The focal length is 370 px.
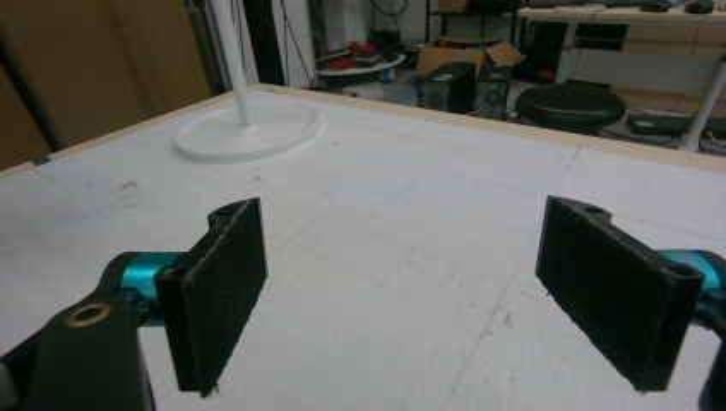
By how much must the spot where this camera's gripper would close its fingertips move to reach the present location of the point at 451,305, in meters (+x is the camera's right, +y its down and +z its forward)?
(0.052, 0.063, 0.146)

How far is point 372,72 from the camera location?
3069 millimetres

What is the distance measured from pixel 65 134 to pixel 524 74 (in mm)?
2760

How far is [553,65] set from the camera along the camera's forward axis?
2.577m

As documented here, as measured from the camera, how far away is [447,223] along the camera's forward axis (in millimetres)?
336

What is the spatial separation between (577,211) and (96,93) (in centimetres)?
193.1

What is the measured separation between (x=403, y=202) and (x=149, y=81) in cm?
179.2

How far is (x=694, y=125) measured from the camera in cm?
159.3

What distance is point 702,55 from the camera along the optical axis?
1593 millimetres

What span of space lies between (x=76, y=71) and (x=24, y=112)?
242mm

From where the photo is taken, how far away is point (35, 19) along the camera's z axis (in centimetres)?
134.1

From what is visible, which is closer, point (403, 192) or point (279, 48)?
point (403, 192)

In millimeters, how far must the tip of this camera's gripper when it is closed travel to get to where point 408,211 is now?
246

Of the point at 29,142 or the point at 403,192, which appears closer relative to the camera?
the point at 403,192

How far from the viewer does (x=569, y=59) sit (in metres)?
1.795

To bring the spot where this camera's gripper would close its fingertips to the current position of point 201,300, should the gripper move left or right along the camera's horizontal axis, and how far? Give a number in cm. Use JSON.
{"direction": "left", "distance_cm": 3.8}

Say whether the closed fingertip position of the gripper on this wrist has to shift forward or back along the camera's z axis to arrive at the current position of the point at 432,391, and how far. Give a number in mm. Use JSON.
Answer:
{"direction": "forward", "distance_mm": 96}

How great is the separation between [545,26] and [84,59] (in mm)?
2684

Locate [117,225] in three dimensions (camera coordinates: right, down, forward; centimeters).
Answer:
(-24.7, 2.0, 37.1)

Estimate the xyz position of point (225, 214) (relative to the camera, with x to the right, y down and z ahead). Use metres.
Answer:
(-0.032, 0.002, 0.087)

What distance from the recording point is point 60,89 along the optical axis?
1.448 m

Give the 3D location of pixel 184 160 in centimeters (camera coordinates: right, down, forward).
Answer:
(-23.6, -5.9, 49.0)

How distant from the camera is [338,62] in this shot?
9.807 feet

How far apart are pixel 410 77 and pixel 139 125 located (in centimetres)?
278.3

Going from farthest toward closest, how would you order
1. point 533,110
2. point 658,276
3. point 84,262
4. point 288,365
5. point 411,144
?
point 533,110 → point 411,144 → point 84,262 → point 288,365 → point 658,276

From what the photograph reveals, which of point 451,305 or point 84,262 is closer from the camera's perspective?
point 451,305

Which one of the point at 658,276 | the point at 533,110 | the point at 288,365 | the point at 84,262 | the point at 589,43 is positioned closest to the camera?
the point at 658,276
